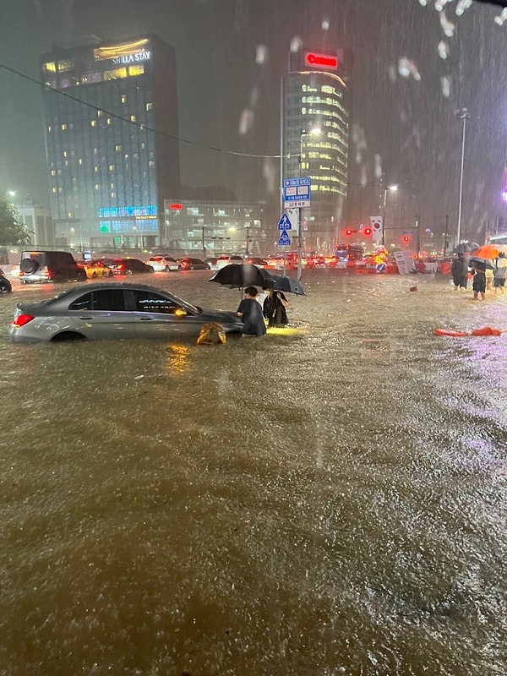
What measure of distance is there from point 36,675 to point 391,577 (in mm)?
1907

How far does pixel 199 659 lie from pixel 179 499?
151 cm

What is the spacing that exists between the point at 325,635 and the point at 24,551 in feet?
6.37

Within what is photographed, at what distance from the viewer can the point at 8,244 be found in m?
58.9

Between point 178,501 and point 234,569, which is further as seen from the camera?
point 178,501

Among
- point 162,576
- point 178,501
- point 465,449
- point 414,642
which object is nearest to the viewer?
point 414,642

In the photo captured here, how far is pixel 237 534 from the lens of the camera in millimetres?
3254

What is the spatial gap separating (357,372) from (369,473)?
12.0 feet

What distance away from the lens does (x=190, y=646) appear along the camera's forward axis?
2322 mm

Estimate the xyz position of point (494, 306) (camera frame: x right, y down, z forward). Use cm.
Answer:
(830, -109, 1661)

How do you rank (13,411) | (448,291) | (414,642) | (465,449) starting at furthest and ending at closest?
(448,291) > (13,411) > (465,449) > (414,642)

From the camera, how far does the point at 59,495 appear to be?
379 centimetres

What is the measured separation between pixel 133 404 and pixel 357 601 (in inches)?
160

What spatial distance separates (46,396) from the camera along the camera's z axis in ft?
21.1

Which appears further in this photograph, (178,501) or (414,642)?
(178,501)

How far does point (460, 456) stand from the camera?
4.53 meters

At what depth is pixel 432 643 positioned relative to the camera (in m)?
2.36

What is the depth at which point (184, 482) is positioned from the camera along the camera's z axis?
13.1ft

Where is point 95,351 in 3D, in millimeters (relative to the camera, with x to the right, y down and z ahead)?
(-2846, 250, 8672)

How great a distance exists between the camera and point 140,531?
3291 millimetres

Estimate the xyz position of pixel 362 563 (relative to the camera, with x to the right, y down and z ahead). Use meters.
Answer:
(0.67, 1.38, 2.97)

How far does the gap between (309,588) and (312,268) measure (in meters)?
48.7
